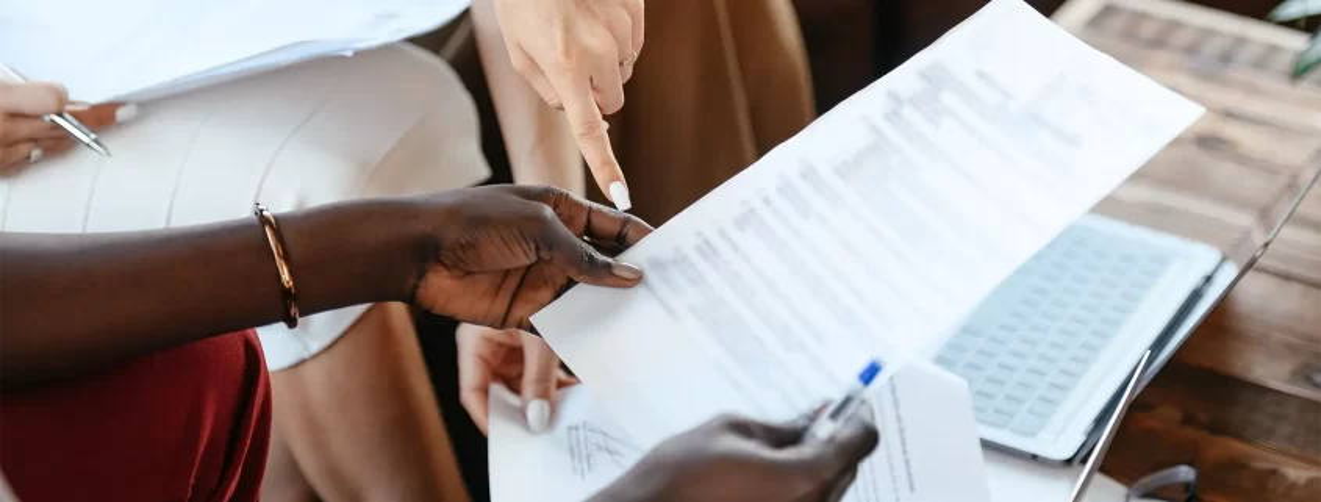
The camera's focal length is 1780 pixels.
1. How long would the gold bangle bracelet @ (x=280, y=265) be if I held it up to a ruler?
6.5 cm.
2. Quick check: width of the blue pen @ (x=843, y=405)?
1.0 cm.
